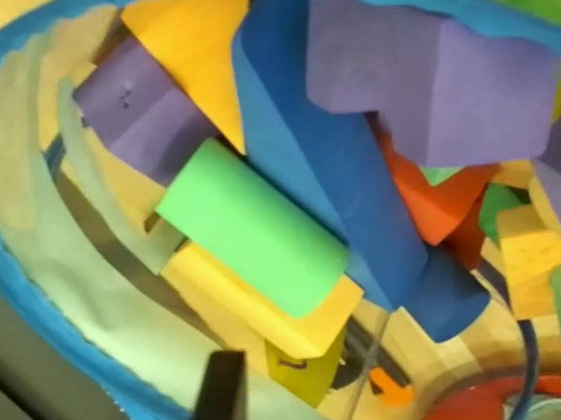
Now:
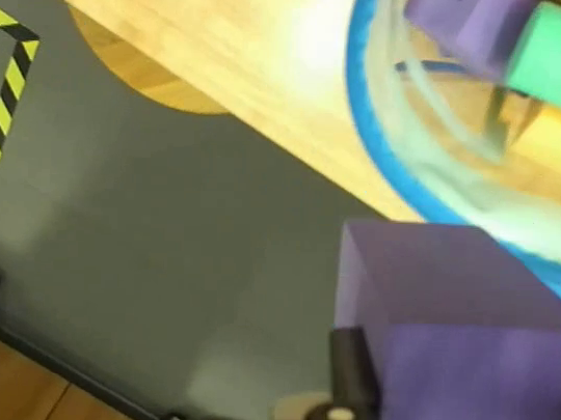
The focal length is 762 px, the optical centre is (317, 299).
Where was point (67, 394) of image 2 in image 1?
out of view
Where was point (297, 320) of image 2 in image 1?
hidden
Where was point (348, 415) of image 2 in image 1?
on the gripper
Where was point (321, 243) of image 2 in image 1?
hidden
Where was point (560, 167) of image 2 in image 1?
[207, 298]
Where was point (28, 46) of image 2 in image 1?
out of view
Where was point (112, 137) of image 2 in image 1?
out of view
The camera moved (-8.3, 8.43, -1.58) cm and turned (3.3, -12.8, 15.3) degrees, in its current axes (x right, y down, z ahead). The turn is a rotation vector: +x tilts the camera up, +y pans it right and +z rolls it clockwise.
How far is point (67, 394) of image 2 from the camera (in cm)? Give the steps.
Same point in image 1: out of view, so can't triangulate
Depth ≈ 259.3 cm
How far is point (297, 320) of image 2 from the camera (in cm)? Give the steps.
Same point in image 1: hidden, so can't triangulate
Depth ≈ 229.9 cm
